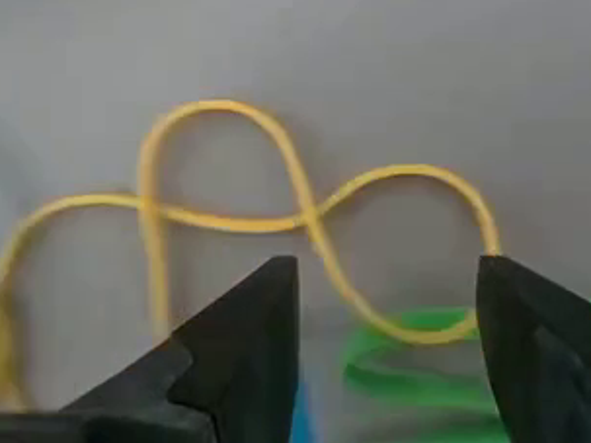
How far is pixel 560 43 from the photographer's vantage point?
4.53 inches

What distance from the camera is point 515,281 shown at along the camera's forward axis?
92mm

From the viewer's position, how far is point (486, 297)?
100mm

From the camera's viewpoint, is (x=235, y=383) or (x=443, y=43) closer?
(x=235, y=383)

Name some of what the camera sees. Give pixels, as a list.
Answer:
- yellow rubber band (283, 211)

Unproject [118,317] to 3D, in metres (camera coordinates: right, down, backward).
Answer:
(-0.038, 0.020, -0.139)

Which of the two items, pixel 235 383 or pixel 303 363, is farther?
pixel 303 363

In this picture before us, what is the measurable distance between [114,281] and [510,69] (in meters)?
0.092

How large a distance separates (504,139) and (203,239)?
64 mm

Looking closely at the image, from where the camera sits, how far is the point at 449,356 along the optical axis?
13.2 centimetres

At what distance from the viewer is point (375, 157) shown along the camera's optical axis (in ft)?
0.408

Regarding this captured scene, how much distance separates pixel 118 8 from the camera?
0.123m

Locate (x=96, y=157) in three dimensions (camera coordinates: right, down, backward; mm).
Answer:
(-41, -13, -131)

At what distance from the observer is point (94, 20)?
0.124m

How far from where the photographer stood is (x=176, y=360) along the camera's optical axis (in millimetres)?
71

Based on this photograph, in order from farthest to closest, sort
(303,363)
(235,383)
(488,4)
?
1. (303,363)
2. (488,4)
3. (235,383)

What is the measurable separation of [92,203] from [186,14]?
0.143 ft
